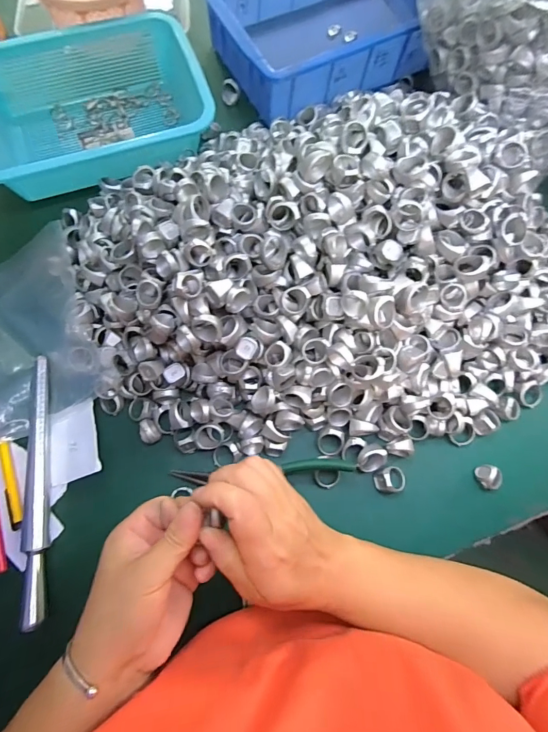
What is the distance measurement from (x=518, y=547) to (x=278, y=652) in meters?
1.095

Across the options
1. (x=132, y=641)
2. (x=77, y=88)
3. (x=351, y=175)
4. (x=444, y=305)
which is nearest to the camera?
(x=132, y=641)

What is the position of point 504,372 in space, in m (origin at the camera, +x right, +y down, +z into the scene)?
(0.235, 0.006, 0.410)

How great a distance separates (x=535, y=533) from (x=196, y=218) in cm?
120.6

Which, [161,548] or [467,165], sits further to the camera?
[467,165]

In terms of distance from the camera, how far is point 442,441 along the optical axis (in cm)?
40.5

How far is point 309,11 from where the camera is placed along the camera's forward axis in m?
0.598

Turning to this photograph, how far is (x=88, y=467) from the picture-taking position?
0.371 m

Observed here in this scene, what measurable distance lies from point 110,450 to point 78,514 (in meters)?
0.066

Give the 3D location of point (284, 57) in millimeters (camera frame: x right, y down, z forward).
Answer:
(14, -442, 553)

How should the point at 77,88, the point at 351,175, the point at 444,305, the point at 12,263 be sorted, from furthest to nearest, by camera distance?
the point at 77,88
the point at 12,263
the point at 444,305
the point at 351,175

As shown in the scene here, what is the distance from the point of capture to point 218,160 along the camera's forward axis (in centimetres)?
41.4

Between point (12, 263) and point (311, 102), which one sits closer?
point (12, 263)

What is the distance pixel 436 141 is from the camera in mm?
365

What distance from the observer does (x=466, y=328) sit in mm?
404

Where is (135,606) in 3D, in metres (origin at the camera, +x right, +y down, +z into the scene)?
(-0.082, 0.141, 0.232)

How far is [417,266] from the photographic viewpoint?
0.358m

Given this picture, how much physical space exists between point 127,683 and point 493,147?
50.3cm

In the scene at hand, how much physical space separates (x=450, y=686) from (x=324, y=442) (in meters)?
0.206

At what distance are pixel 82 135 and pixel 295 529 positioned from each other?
0.526 metres

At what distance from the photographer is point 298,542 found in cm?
26.8

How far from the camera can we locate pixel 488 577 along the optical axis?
0.975 ft

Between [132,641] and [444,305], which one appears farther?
[444,305]
